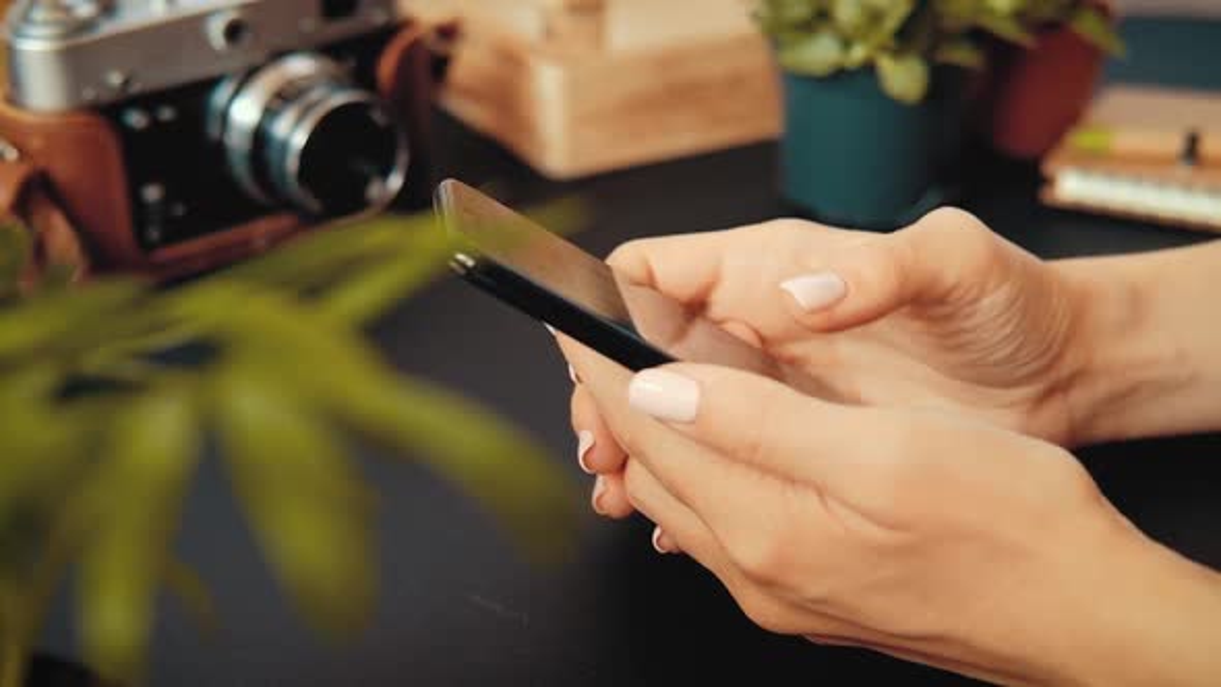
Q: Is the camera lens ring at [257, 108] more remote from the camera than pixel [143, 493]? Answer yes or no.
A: Yes.
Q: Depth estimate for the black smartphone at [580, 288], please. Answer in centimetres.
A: About 54.8 cm.
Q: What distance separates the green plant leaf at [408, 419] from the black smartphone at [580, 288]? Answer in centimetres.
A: About 16.2 cm.
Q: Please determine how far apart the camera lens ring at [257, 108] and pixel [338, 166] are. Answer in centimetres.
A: About 4.0 cm.
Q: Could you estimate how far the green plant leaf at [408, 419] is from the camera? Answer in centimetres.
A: About 39.1 cm.
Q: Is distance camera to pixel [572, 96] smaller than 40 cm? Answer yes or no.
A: No.
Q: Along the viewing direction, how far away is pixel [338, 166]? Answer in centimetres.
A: About 76.6 cm.
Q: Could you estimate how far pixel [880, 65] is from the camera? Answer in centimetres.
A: About 75.9 cm.
